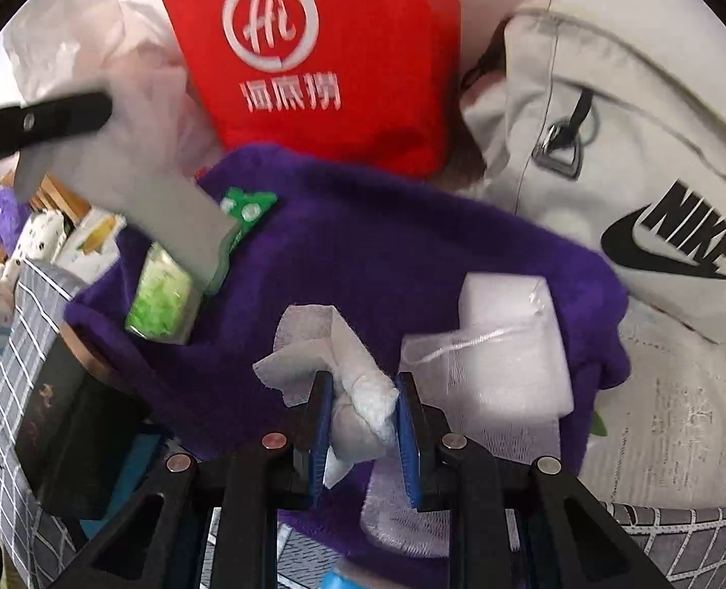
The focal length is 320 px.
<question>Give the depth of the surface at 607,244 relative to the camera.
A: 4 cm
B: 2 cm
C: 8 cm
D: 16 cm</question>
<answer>D</answer>
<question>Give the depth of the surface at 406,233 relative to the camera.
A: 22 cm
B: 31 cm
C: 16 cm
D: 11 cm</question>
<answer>A</answer>
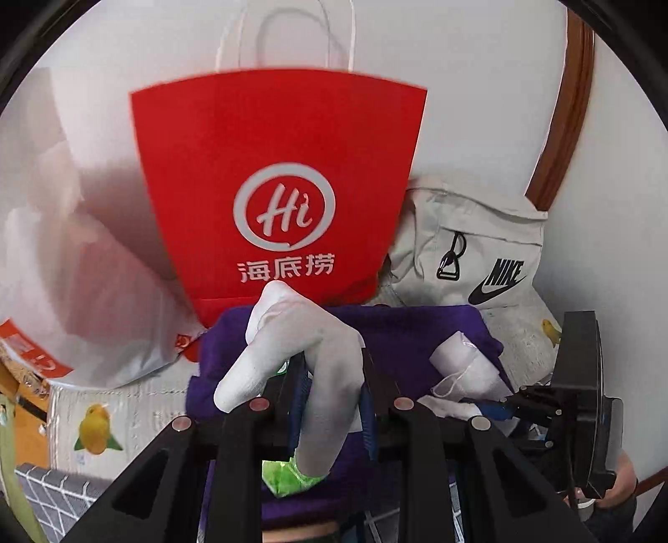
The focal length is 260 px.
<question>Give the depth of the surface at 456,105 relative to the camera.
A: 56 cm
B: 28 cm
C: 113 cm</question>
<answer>B</answer>
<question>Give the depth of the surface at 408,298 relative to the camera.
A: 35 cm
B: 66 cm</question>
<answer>A</answer>
